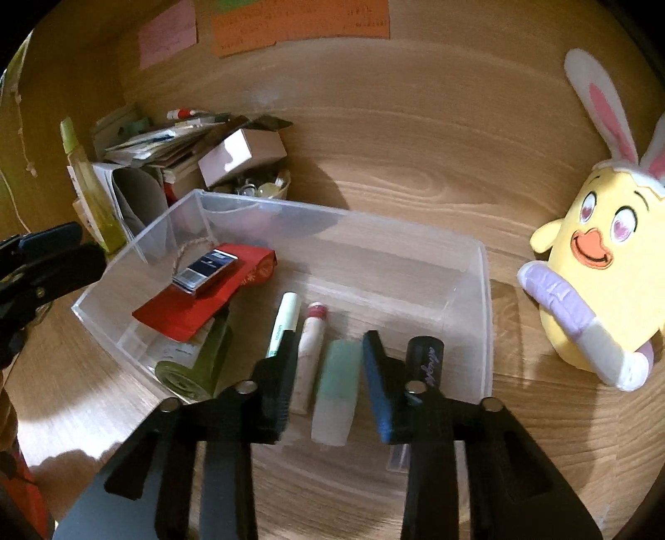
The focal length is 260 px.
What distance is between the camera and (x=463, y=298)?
0.16 metres

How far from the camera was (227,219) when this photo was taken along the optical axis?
22.7cm

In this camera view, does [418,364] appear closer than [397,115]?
Yes

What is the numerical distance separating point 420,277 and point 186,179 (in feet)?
0.85

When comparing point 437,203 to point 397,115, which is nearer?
point 397,115

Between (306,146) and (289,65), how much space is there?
9.9cm

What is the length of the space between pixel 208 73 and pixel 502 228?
0.40m

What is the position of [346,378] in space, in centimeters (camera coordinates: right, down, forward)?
(1.2, 6.6, 15.6)

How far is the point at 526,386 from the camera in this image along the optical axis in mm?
145

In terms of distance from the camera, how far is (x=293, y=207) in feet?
0.62

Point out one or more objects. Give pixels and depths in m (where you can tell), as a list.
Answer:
- tabletop (416, 137): 0.215 m
- clear bin (484, 291)
- teal tube (339, 386): 0.151 m

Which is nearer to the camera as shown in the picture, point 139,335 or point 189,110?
point 139,335

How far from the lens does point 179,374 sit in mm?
121

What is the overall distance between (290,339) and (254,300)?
0.391 ft

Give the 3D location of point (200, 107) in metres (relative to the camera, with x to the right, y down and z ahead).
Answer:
(-0.175, -0.231, 0.264)

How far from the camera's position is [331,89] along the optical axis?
0.685ft

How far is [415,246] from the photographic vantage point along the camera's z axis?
17.2cm

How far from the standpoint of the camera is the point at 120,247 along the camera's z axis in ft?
0.90
